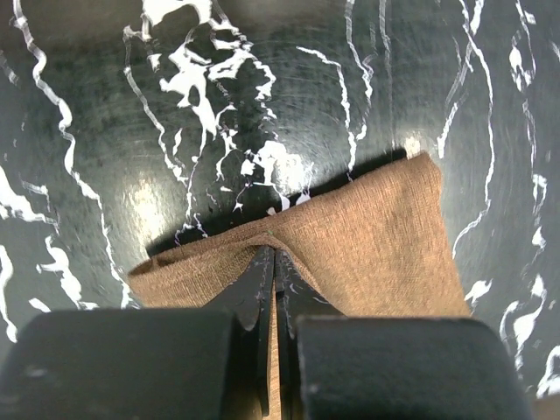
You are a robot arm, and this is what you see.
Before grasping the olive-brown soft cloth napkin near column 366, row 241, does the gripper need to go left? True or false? False.
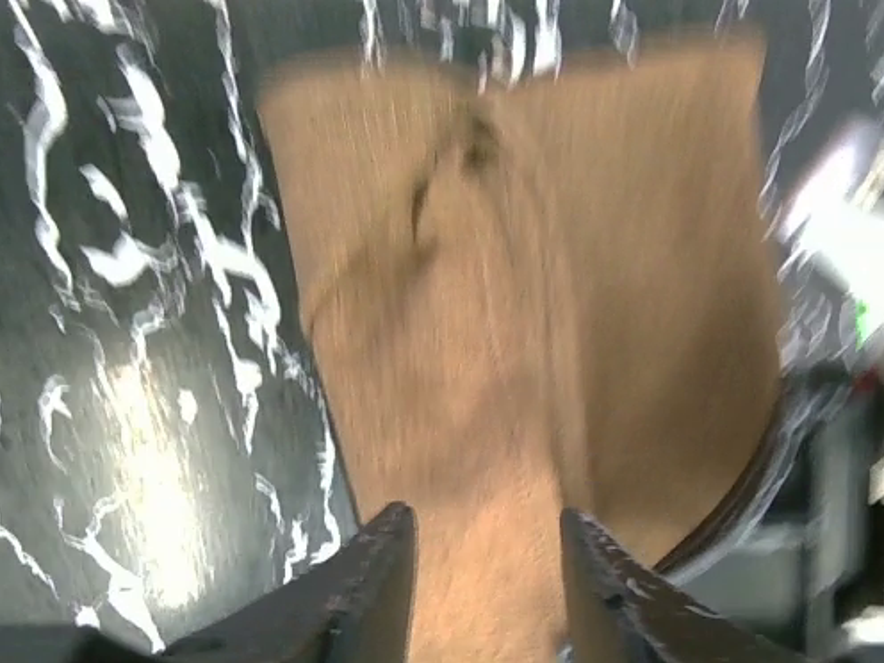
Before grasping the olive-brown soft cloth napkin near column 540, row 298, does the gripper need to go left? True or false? False.
